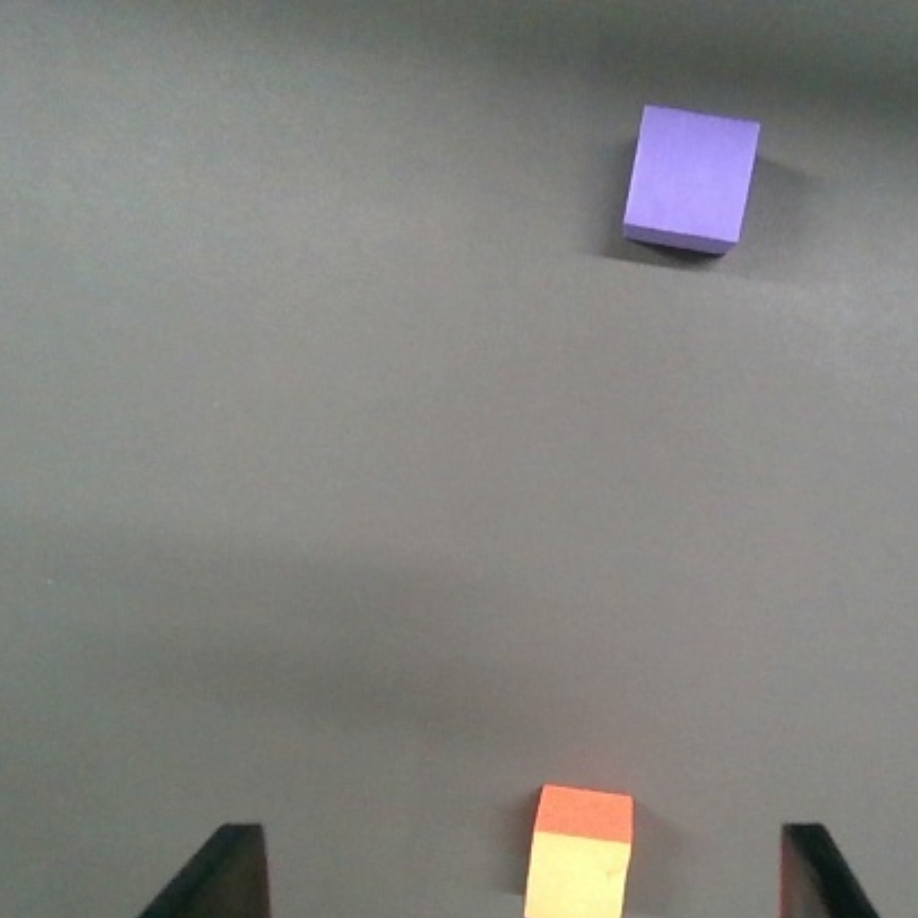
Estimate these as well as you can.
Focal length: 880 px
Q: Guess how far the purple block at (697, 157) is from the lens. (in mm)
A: 461mm.
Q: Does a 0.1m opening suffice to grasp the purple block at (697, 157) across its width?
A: Yes.
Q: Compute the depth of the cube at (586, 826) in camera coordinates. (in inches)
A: 21.7in.
